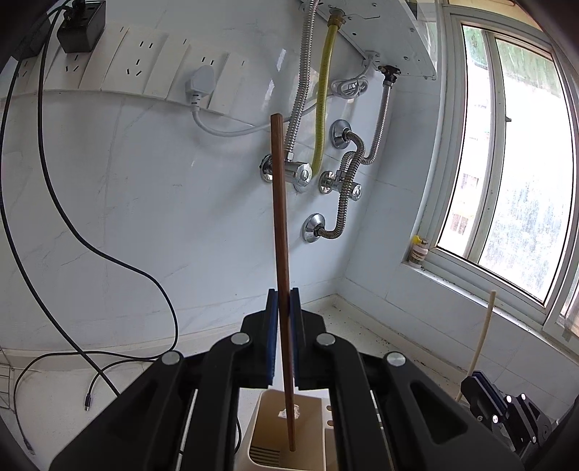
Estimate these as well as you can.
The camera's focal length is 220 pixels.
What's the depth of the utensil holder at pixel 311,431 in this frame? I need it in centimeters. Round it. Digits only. 14
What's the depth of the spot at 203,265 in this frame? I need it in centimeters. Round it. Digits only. 33
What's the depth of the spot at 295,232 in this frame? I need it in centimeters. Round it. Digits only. 44
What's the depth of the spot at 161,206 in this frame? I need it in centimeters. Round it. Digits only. 25
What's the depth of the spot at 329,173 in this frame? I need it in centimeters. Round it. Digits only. 43
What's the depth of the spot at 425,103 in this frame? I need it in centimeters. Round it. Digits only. 44
